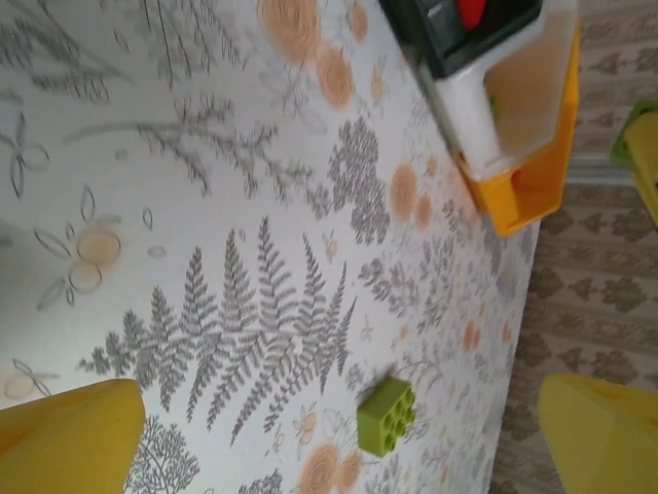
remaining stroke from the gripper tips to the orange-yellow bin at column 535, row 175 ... 355mm
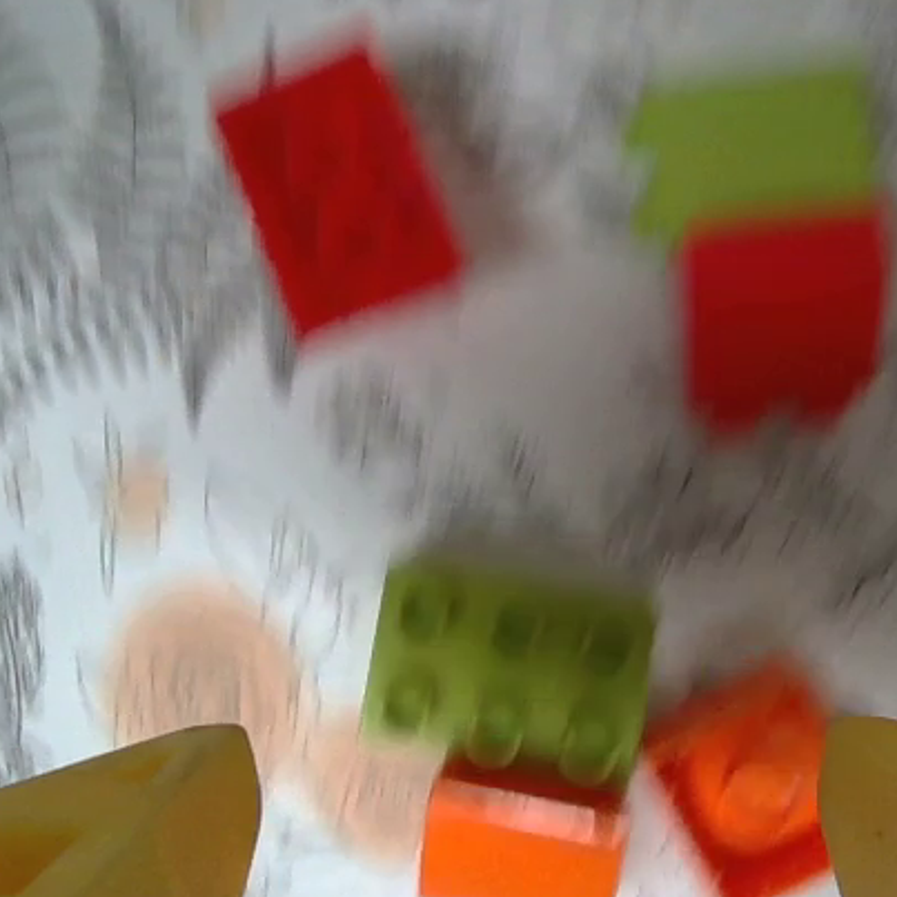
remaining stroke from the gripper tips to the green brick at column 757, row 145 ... 89mm
